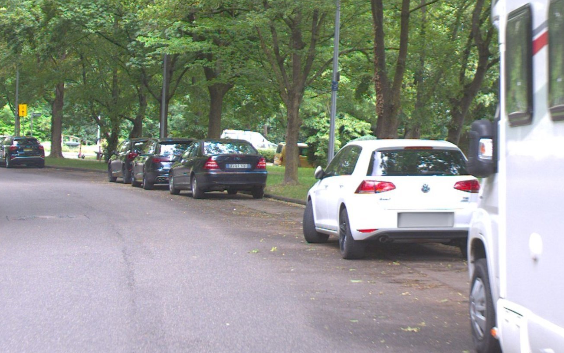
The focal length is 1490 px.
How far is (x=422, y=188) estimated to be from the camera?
17.6 meters

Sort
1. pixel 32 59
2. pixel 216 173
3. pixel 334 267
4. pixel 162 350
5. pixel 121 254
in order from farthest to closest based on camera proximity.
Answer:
pixel 32 59, pixel 216 173, pixel 121 254, pixel 334 267, pixel 162 350

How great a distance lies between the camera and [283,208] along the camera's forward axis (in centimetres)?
3002

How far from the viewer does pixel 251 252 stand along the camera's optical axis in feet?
62.8

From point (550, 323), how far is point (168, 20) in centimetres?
3347

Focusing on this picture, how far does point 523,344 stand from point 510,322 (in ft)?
0.88

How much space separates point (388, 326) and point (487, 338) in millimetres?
1877

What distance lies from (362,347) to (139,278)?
5234 millimetres

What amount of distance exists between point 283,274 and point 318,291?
1804mm

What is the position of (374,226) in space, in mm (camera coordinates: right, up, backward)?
(1102, -589, -17669)

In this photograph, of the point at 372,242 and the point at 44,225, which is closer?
the point at 372,242

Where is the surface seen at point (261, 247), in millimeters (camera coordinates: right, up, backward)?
(-269, -948, -19918)

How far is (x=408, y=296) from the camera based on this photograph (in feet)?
46.5

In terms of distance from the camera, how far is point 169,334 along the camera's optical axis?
1122cm

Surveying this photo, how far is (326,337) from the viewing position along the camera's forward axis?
1120cm

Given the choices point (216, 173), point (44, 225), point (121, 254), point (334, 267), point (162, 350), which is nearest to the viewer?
point (162, 350)

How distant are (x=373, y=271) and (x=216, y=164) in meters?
17.9

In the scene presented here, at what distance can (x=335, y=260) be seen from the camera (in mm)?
18112

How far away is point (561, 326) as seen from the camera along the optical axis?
752cm

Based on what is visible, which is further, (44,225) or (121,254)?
(44,225)

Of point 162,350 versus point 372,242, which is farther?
point 372,242

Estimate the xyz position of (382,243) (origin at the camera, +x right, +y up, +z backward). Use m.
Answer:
(1.23, -0.81, -18.20)

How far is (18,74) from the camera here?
7656 centimetres
